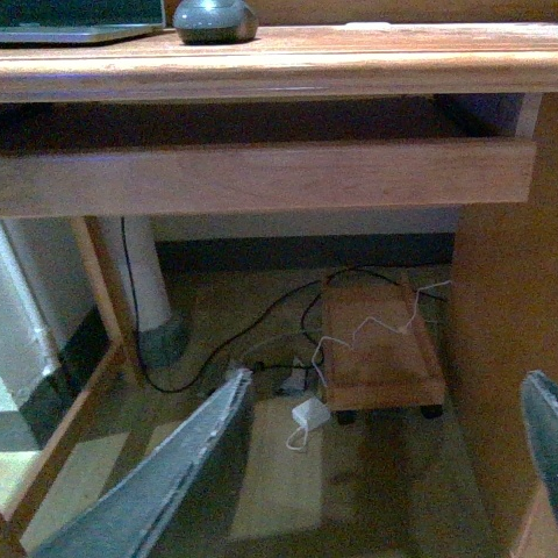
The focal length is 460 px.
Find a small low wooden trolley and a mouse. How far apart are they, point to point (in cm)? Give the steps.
Small low wooden trolley: at (380, 349), depth ≈ 118.2 cm
Mouse: at (214, 20), depth ≈ 36.1 cm
Offset across the image ≈ 41.9 cm
Depth offset = 118.2 - 36.1 = 82.1 cm
Straight-line distance = √(offset across the image² + depth offset²) = √(41.9² + 82.1²) = 92.2 cm
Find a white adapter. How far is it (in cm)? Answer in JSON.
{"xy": [310, 417], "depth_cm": 105.1}
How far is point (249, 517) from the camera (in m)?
0.86
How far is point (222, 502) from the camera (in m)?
0.08
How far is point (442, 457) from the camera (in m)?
0.96
